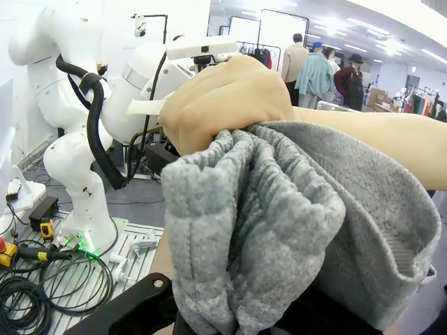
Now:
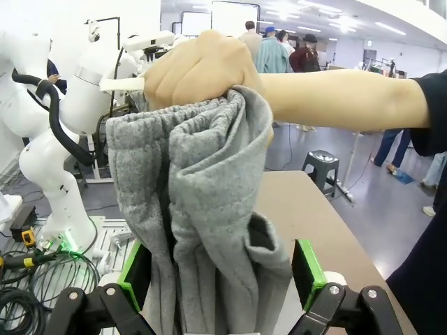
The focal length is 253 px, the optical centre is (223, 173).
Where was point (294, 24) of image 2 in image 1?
[341, 41]
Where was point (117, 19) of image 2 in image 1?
[165, 17]
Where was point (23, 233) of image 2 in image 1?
[42, 225]
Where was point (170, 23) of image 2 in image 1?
[217, 26]
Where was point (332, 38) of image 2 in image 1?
[377, 59]
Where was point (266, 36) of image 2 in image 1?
[313, 51]
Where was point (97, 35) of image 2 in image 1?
[143, 30]
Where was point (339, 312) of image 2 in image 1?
on the gripper
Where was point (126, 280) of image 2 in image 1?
on the gripper
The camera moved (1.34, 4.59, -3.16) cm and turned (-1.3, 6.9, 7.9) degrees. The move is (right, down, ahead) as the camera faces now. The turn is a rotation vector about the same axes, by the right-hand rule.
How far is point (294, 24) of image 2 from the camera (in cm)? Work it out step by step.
In image 1: (341, 41)
Lens distortion: too large to triangulate
Estimated depth ≈ 470.1 cm
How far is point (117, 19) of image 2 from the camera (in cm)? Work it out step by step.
In image 1: (165, 17)
Lens distortion: too large to triangulate
Estimated depth ≈ 196.4 cm
